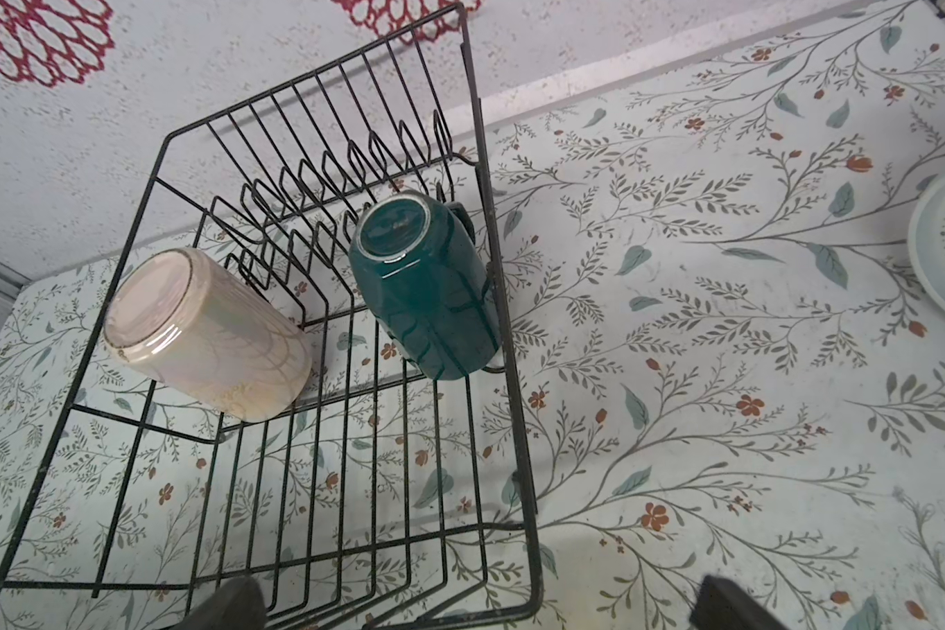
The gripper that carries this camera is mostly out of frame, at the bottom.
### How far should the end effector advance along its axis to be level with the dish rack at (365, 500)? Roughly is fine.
Around 0.20 m.

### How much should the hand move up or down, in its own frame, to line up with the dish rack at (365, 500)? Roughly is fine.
Down: 0.17 m.

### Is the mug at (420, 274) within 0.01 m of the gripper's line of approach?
No.

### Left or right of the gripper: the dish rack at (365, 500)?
Left.

